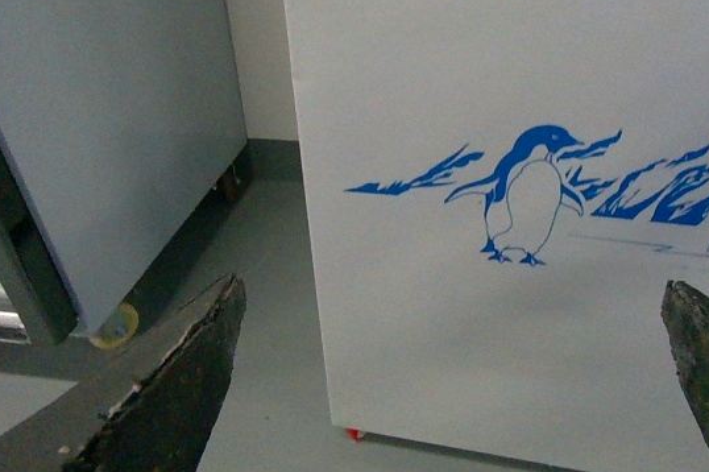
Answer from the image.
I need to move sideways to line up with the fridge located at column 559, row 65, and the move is 9 cm to the right.
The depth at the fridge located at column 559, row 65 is 34 cm.
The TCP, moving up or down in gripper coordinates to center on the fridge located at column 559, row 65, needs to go 3 cm down.
